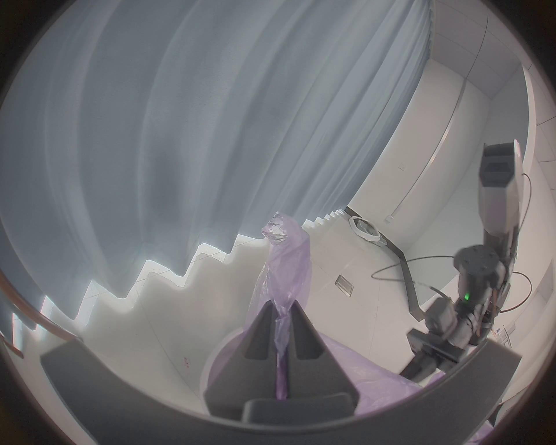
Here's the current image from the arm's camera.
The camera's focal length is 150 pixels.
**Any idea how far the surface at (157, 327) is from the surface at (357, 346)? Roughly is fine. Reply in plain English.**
About 75 centimetres.

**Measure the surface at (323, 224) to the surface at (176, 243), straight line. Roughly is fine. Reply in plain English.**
Just about 117 centimetres.

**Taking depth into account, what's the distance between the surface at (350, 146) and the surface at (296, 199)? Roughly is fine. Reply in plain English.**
Approximately 43 centimetres.

